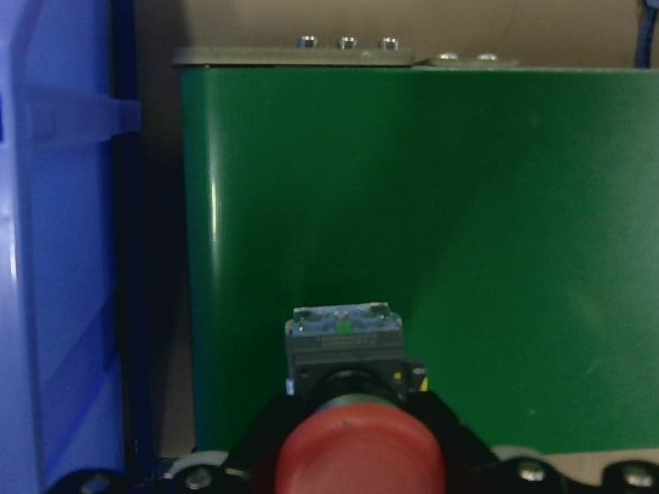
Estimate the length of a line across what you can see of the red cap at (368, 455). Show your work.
Physical size ≈ 3.5 cm
Edges: (279, 455), (441, 455)
Size in the image = 441 − 279 = 162 px
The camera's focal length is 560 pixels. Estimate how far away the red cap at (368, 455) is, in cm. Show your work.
Depth = focal length × physical size ÷ size in the image = 560 × 3.5 ÷ 162 = 12.1 cm
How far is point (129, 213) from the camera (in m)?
0.258
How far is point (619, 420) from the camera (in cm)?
22.1
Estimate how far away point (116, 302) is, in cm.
25.9
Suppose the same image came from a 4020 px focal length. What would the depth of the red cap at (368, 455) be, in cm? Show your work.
Depth = focal length × physical size ÷ size in the image = 4020 × 3.5 ÷ 162 = 86.9 cm
